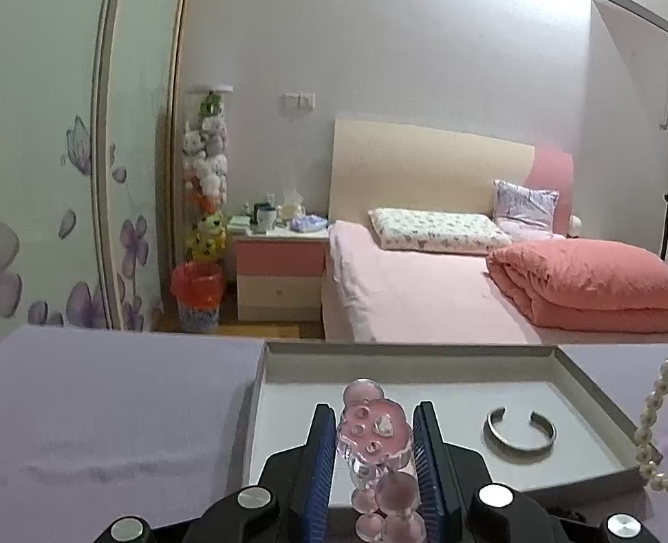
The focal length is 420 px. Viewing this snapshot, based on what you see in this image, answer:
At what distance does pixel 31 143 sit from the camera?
900mm

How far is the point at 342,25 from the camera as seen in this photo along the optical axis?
2.012 m

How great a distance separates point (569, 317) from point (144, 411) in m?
1.285

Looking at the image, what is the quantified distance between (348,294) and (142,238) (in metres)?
1.026

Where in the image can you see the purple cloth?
(32,483)

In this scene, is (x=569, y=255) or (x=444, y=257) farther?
(x=444, y=257)

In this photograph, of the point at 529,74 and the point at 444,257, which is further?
the point at 529,74

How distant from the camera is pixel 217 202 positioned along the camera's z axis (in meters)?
2.075

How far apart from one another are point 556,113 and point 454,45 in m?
0.759

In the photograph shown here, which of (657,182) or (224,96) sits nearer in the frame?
(224,96)

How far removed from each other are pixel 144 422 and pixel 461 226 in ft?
6.300

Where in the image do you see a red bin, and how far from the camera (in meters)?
(197, 294), 1.919 meters

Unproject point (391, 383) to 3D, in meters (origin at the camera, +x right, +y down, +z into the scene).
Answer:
(0.055, 0.109, 0.404)

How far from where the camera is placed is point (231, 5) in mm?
1921

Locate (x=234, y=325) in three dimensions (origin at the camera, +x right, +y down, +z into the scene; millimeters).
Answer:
(-491, 257, 2050)

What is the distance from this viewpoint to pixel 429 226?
6.559 ft

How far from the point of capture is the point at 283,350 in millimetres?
407

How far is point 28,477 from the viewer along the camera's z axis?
23.4cm

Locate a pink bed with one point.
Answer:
(445, 283)

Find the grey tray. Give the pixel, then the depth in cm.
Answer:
(603, 407), 32.8 cm

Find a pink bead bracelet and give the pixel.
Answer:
(376, 438)

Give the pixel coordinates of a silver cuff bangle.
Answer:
[519,435]

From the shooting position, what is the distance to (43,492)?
226 mm
